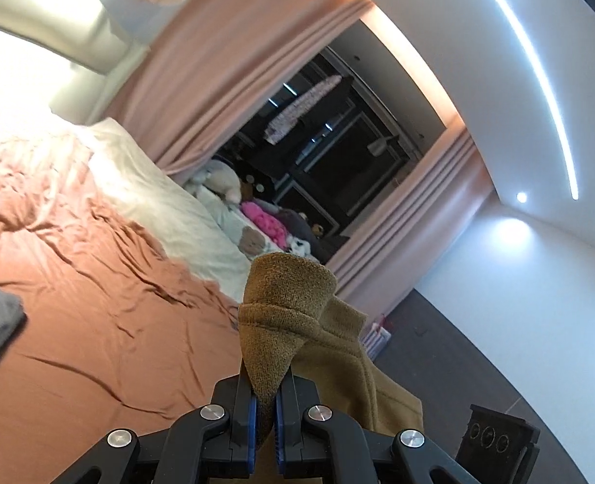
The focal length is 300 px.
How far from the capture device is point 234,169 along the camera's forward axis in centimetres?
227.7

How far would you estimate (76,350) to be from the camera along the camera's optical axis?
1.477 ft

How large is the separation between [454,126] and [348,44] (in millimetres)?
1060

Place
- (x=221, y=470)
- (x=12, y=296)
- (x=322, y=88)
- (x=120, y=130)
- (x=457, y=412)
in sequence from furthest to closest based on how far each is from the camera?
(x=322, y=88)
(x=457, y=412)
(x=120, y=130)
(x=12, y=296)
(x=221, y=470)

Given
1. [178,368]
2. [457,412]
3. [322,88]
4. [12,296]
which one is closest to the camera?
[12,296]

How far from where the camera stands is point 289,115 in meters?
2.012

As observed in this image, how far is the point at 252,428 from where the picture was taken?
7.0cm

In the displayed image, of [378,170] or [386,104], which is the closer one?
[386,104]

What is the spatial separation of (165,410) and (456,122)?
2.498 metres

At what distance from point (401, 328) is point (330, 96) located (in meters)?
1.834

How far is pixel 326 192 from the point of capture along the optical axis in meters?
2.981

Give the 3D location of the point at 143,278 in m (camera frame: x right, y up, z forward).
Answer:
(-0.468, -0.104, 0.822)

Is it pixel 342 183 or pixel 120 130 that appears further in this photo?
pixel 342 183

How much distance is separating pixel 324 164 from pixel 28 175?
261.3cm

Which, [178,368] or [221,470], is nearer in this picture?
[221,470]

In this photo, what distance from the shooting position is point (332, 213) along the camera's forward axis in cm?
303.1

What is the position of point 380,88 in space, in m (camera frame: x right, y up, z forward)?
(0.763, 1.368, 2.337)

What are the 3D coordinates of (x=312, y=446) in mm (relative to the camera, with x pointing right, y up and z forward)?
(5, -53, 65)

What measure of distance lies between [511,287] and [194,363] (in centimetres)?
210.0

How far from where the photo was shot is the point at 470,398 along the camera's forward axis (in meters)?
1.452

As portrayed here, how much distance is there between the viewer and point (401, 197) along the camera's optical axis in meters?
1.962

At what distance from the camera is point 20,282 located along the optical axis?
433 mm

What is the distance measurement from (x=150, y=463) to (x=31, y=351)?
0.547 metres
